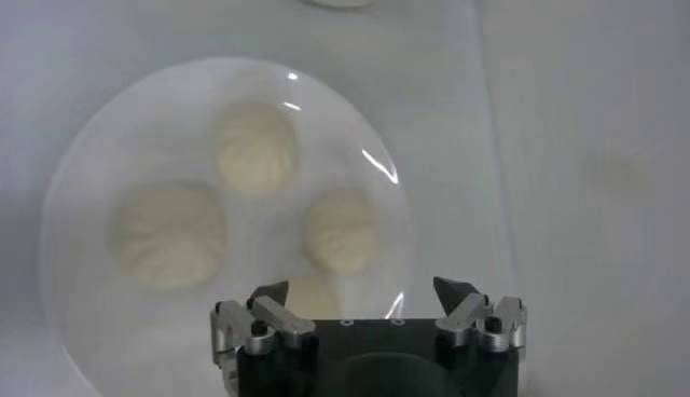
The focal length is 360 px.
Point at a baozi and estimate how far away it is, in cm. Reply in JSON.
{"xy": [342, 229], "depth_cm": 36.2}
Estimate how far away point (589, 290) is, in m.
0.45
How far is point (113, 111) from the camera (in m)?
0.26
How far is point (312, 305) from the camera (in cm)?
33.5
